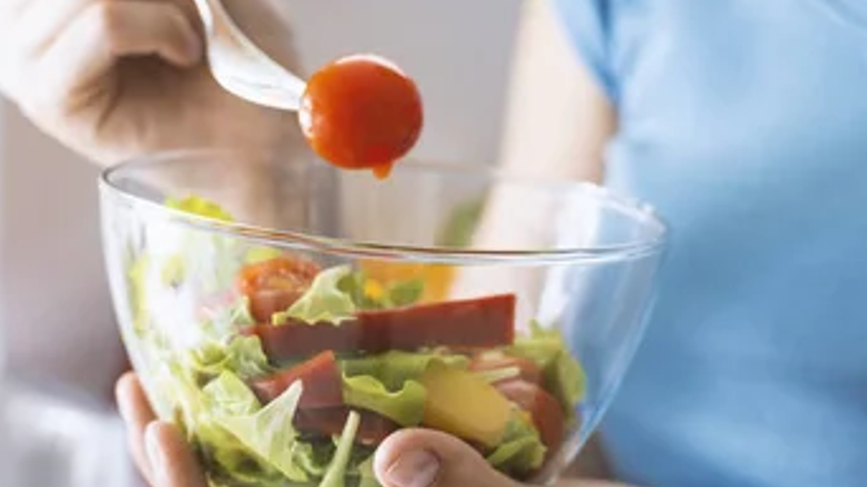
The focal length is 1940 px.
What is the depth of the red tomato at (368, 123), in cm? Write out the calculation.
Edges: (298, 115), (423, 115)
Actual size ≈ 4.0 cm
Size in pixels = 423 - 298 = 125 px
Distance = focal length · actual size / size in pixels = 1940 · 4.0 / 125 = 62.1 cm
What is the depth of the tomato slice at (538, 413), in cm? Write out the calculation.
Edges: (506, 379), (559, 446)
Actual size ≈ 2.7 cm
Size in pixels = √((559 - 506)² + (446 - 379)²) = 85 px
Distance = focal length · actual size / size in pixels = 1940 · 2.7 / 85 = 61.6 cm
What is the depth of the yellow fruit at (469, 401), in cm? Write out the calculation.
Edges: (422, 378), (512, 419)
Actual size ≈ 3.0 cm
Size in pixels = √((512 - 422)² + (419 - 378)²) = 99 px
Distance = focal length · actual size / size in pixels = 1940 · 3.0 / 99 = 58.8 cm
